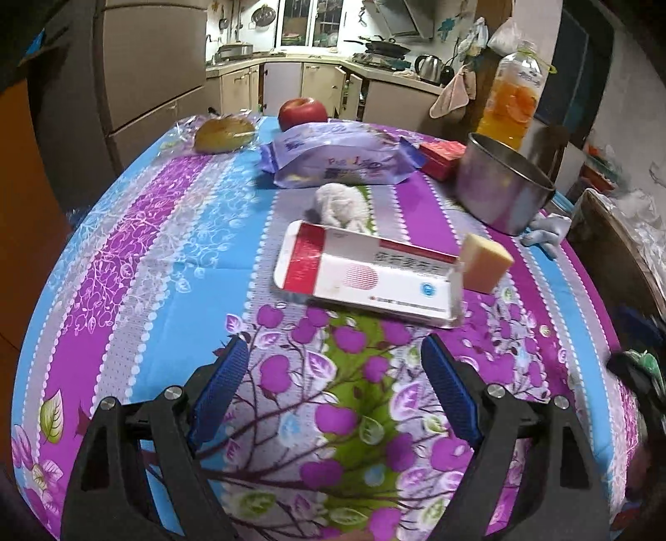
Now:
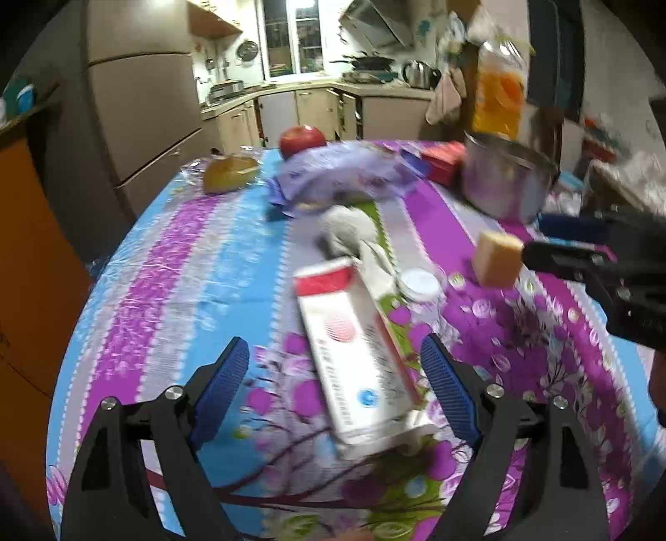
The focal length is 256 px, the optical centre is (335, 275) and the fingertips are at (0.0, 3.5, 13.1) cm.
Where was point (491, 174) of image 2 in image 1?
[487, 179]
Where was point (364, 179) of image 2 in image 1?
[360, 160]
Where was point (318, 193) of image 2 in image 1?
[311, 167]
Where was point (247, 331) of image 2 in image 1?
[222, 298]
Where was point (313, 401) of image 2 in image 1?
[281, 377]
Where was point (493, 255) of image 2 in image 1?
[477, 258]
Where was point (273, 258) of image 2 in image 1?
[257, 226]
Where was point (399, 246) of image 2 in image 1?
[384, 233]
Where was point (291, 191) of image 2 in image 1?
[285, 161]
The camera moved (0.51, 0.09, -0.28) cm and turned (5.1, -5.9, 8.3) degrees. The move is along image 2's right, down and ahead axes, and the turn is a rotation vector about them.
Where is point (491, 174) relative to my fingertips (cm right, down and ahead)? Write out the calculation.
Same point in image 1: (487, 179)
Lens distortion: too large to triangulate
Depth ≈ 24.4 cm
Right of the camera ≈ 18.4 cm
Down from the camera ≈ -11.9 cm
Offset = (right, down, depth) - fingertips = (18.4, -11.9, 24.4) - (0.0, 3.5, 13.1) = (18.4, -15.4, 11.3) cm
Would closing now pinch that exact spot? no
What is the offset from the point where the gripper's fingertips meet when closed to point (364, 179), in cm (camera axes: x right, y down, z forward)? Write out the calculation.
Same point in image 1: (360, 160)
Lens distortion: small
Without the rotation = (360, 160) rotated by (-5.1, 5.9, -8.3) degrees = (371, 181)
Disparity in x = 371 - 364 = 7 px, too small to triangulate
Depth ≈ 26.7 cm
Right of the camera ≈ 3.2 cm
Down from the camera ≈ -10.6 cm
Offset = (right, down, depth) - fingertips = (3.2, -10.6, 26.7) - (0.0, 3.5, 13.1) = (3.2, -14.1, 13.6) cm
Would closing now pinch that exact spot? no
